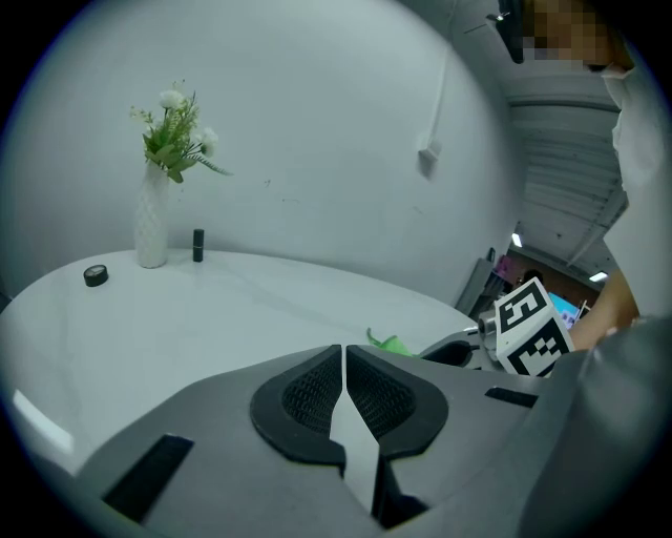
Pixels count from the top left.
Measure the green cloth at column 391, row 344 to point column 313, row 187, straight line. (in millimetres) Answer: 452mm
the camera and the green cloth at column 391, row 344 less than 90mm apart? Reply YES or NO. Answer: NO
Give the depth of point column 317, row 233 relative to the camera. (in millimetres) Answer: 510mm
